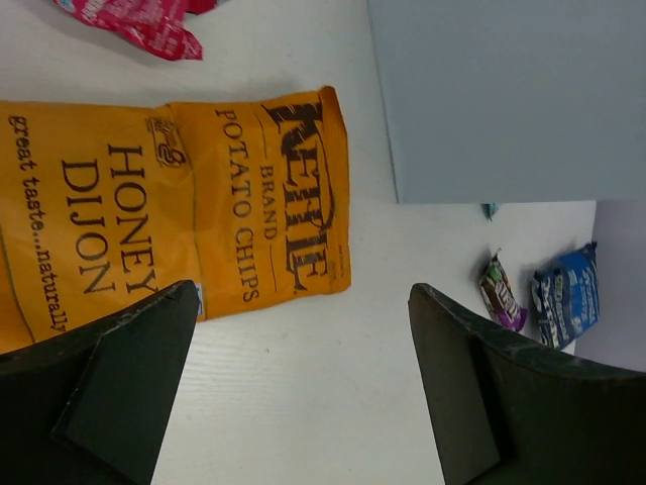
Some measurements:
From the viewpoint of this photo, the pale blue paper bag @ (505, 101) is 11.9 in away.
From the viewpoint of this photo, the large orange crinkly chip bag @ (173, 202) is 9.3 in away.
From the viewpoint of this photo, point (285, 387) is 14.0 in away.
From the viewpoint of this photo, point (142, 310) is 4.3 in away.
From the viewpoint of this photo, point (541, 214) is 24.3 in away.
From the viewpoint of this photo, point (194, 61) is 11.3 in away.
